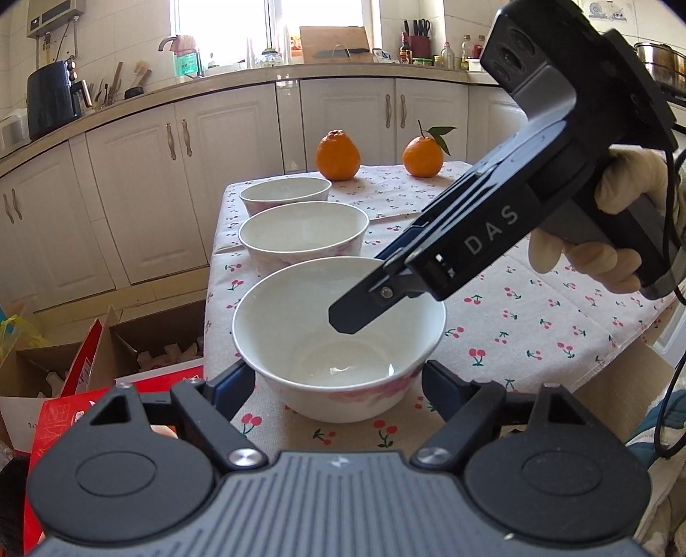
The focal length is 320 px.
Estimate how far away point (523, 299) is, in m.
0.244
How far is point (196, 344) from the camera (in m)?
0.745
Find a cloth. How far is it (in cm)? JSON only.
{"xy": [522, 329], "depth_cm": 21.6}
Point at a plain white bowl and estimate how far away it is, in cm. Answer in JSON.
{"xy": [289, 188], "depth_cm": 39.8}
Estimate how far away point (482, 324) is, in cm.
22.7
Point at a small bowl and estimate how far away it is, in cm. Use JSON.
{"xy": [282, 236], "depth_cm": 29.6}
